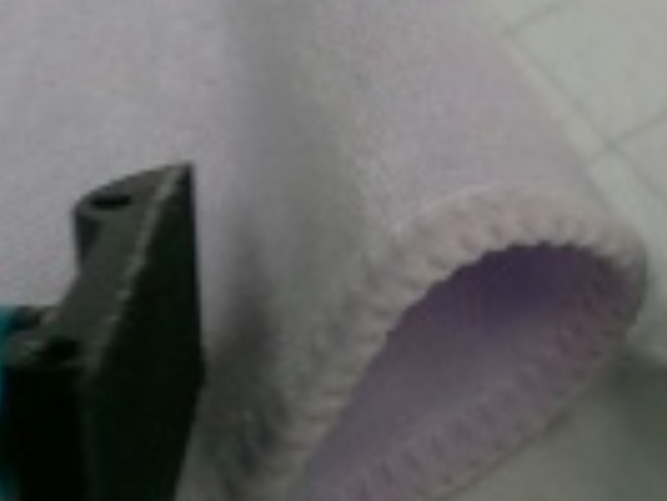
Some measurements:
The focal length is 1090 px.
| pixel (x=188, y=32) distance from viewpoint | 11.6 cm |
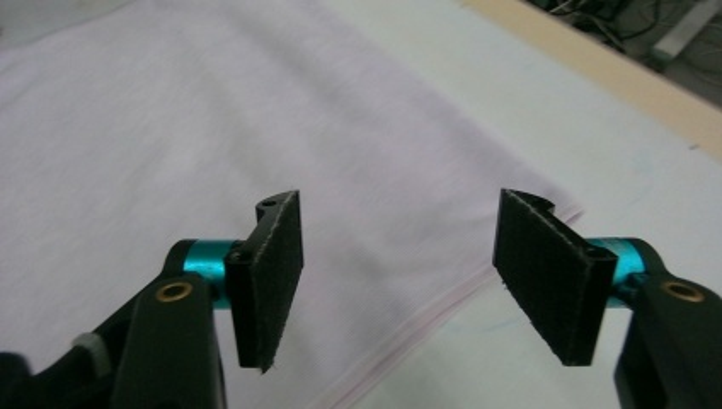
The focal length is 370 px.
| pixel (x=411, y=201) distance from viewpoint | 21.2 cm |
